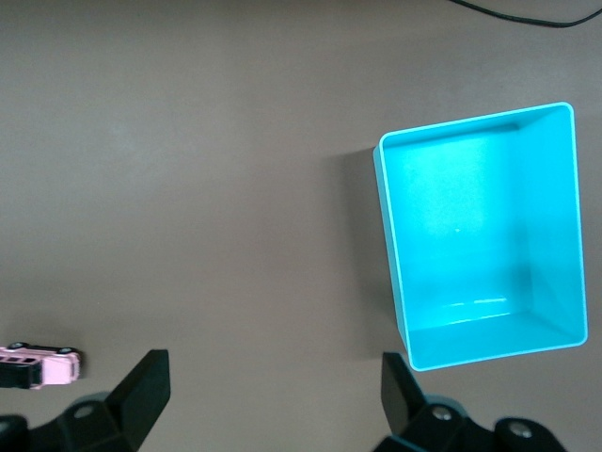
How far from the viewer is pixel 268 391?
2.001 ft

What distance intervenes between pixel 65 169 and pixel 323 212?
40.5cm

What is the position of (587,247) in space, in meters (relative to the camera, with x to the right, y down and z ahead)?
(0.451, 0.031, 0.572)

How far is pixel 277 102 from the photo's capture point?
0.544 metres

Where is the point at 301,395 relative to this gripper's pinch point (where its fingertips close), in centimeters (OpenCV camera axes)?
(0.8, 22.2, 44.7)

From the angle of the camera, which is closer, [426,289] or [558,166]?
[558,166]

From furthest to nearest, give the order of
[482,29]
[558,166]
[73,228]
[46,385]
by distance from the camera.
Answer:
[46,385] > [73,228] > [482,29] > [558,166]

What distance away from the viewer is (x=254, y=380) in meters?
0.607

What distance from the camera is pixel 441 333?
0.570 metres

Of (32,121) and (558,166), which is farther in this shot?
(32,121)

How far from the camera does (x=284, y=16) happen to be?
526mm

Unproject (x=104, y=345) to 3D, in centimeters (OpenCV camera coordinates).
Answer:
(-33.0, 19.5, 60.0)

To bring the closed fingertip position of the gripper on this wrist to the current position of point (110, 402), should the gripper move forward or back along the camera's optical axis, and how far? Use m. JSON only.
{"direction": "back", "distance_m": 0.050}

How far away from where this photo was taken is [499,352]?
0.493m

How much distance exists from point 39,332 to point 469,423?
70.2 cm

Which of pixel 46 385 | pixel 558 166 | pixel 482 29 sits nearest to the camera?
pixel 558 166

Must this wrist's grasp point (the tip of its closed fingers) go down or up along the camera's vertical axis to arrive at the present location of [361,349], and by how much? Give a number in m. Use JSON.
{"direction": "down", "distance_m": 0.142}

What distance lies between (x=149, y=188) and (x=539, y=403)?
0.734 meters

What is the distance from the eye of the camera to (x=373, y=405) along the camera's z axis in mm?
613

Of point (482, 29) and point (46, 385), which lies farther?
point (46, 385)

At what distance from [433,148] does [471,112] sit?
3.05 inches

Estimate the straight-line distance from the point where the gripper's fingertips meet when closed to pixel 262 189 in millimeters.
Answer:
419

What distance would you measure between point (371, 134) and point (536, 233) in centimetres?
29.3

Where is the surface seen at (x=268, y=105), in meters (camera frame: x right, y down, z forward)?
(-0.052, -0.182, 0.544)

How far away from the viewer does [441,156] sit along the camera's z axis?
554 millimetres

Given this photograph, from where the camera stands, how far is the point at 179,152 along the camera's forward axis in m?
0.555

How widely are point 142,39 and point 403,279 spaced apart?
1.769 ft
